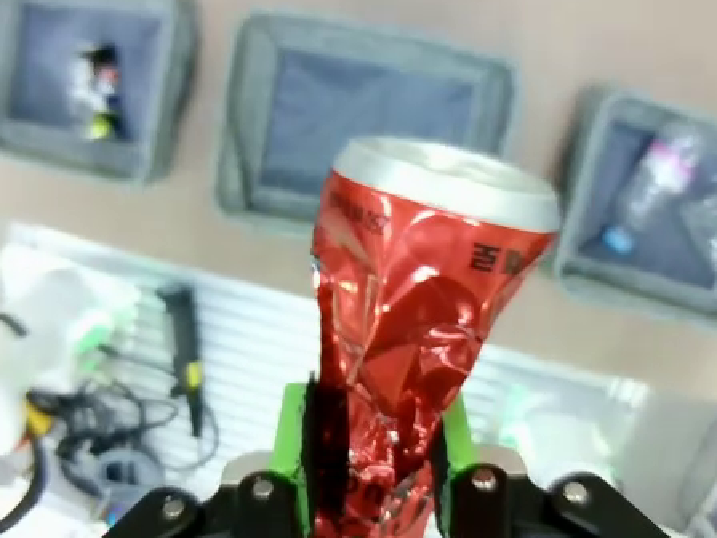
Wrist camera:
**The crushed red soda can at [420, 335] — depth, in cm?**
Roughly 11 cm.

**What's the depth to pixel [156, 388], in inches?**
It's 36 in away.

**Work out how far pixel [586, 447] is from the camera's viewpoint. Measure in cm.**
The camera is 78 cm from pixel [586, 447].

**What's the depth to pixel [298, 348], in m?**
Approximately 0.88 m.

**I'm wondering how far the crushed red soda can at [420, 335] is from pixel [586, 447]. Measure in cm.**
Straight line: 78 cm.

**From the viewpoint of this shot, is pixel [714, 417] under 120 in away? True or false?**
True.

